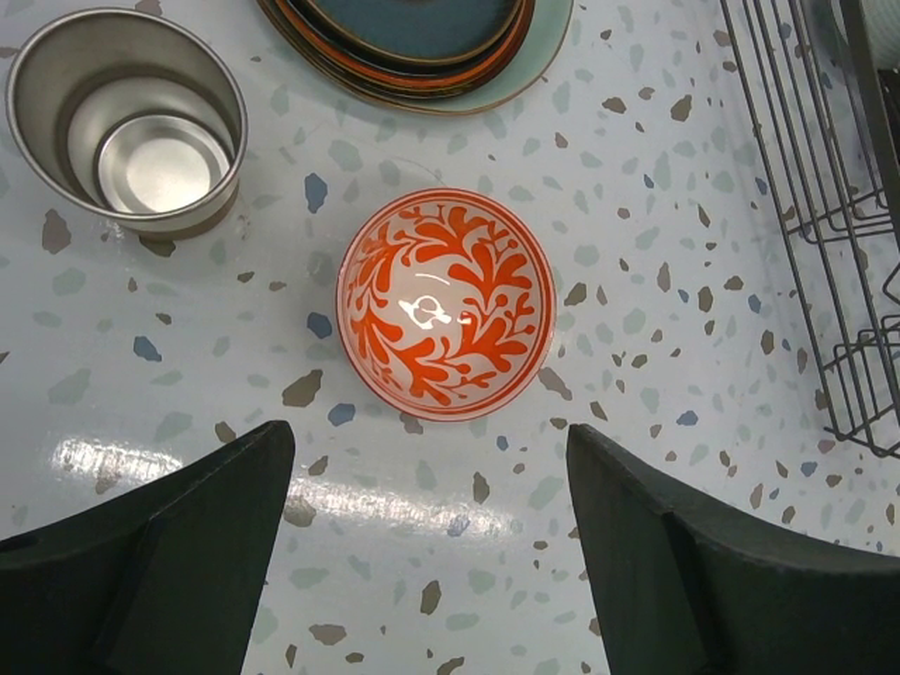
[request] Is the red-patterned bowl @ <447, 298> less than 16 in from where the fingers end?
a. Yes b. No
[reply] a.
